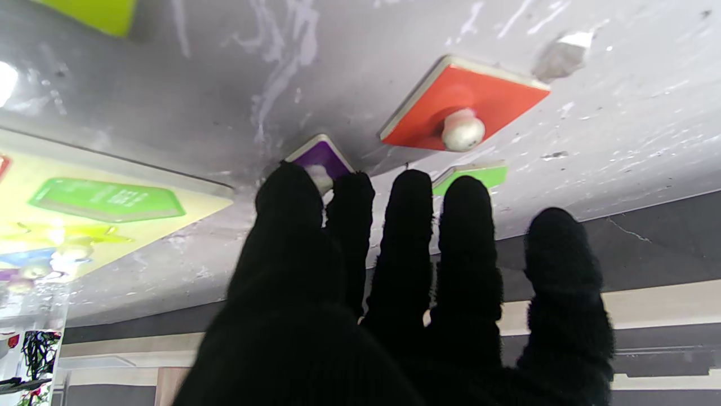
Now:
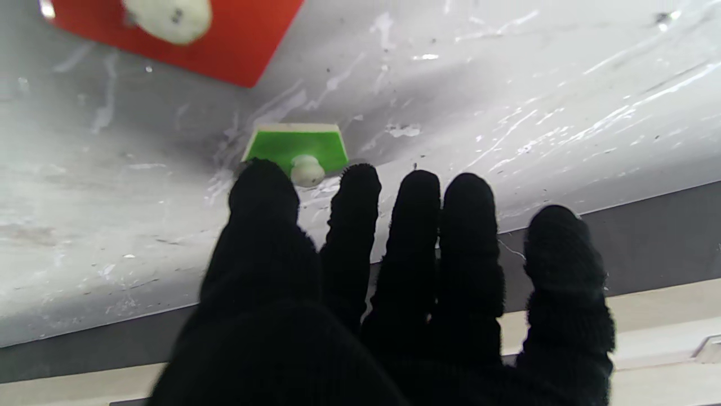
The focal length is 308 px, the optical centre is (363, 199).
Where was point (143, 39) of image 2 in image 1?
[414, 141]
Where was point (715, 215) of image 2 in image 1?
out of view
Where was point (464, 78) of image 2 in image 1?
[613, 122]
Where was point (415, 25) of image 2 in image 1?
[586, 103]
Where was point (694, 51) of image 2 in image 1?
out of view
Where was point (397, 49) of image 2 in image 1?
[567, 116]
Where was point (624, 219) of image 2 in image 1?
out of view
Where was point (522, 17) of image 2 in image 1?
[671, 84]
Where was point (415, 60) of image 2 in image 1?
[579, 119]
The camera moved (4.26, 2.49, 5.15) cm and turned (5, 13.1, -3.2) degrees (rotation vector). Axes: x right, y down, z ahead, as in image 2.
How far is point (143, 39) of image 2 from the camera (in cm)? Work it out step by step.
In image 1: (414, 141)
Lens distortion: small
Without the rotation = (414, 141) rotated by (-5, -13.1, 3.2) degrees = (345, 170)
Disparity in x = 345 - 143 = 202 px
Pixels from centre = 345 - 363 = -18 px
Depth = (focal length · move right - pixels from centre · move ahead) / disparity = (308 · 4.26 - (-18) · 5.15) / 202 = (1312.08 - (-92.7)) / 202 = 1404.78 / 202 = 7.0 cm
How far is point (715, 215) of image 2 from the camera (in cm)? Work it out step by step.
In image 1: out of view, so can't triangulate
Depth by eye ≈ 29.0 cm
